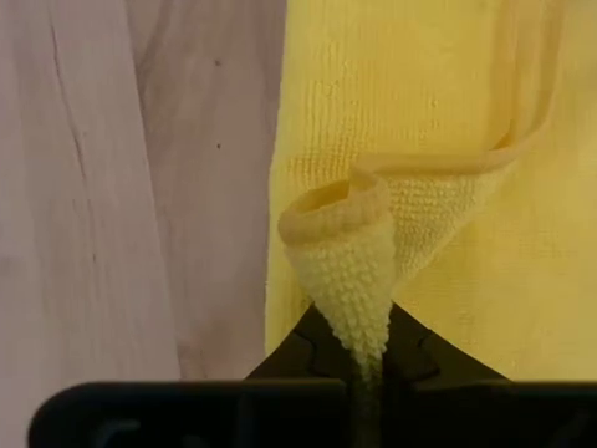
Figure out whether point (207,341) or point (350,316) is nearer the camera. Point (350,316)
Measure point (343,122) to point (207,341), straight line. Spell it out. Eighty-six millimetres
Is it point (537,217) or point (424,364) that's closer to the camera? Point (424,364)
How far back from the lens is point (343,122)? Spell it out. One hundred thirty-one millimetres
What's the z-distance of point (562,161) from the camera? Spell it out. One hundred twenty-five millimetres
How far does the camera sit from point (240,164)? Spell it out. One hundred forty-one millimetres
